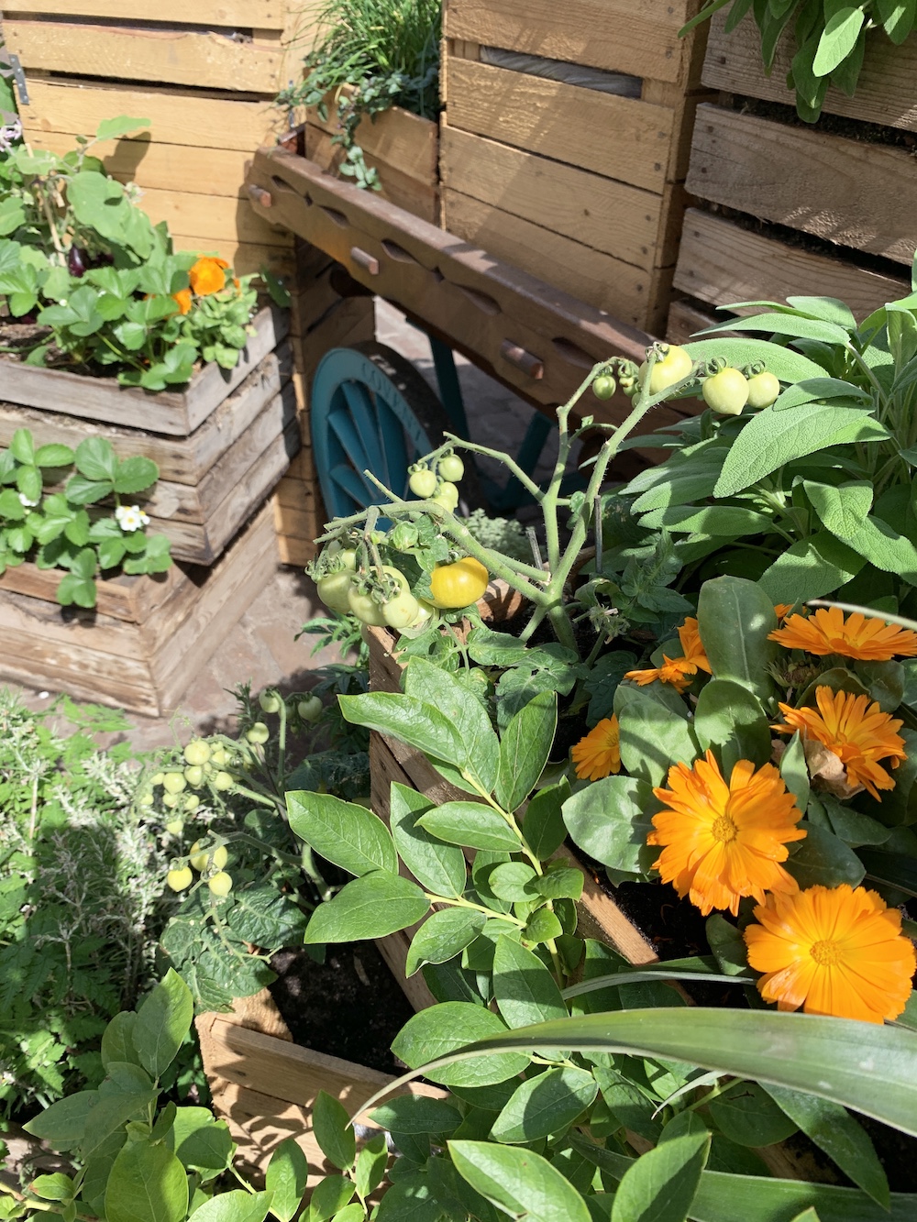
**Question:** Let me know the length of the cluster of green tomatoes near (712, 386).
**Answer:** 108 millimetres

